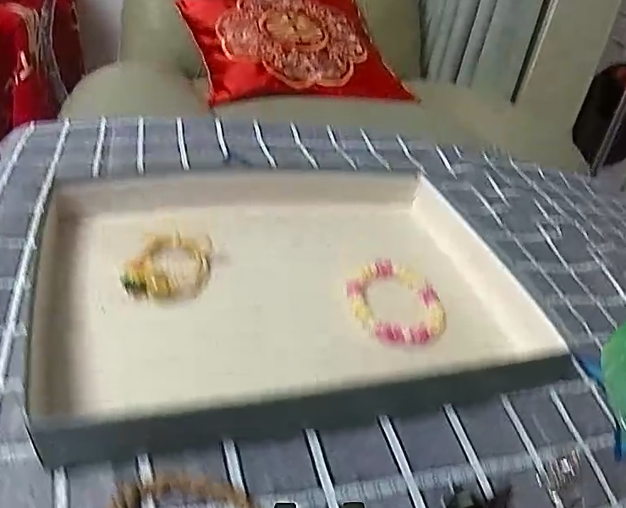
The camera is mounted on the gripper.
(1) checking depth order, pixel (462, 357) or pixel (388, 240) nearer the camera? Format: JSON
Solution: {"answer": "pixel (462, 357)"}
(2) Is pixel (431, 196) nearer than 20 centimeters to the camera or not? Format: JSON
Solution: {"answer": false}
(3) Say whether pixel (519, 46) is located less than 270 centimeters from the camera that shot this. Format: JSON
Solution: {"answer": true}
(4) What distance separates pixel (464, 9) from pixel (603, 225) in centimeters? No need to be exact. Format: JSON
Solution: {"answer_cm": 99}
